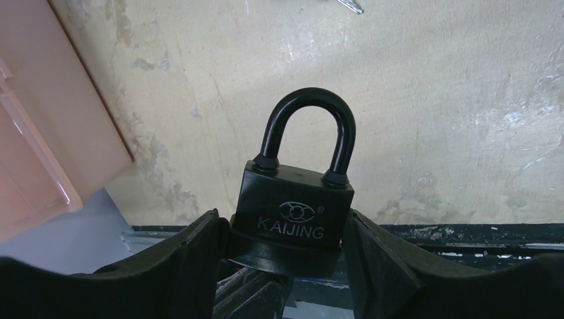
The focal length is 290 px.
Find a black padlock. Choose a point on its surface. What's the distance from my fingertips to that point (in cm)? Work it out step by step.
Where the fingertips would meet: pixel (283, 214), depth ≈ 14.8 cm
Black padlock: pixel (288, 218), depth ≈ 13.2 cm
Forward = object depth − fingertip depth = 13.2 − 14.8 = -1.6 cm
Right of the fingertips ≈ 0.3 cm
Down from the fingertips ≈ -0.1 cm
Straight-line distance = √(forward² + right² + down²) = √((-1.6)² + 0.3² + (-0.1)²) = 1.6 cm
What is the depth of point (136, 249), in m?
0.65
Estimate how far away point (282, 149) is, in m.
0.34
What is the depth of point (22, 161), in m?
0.35
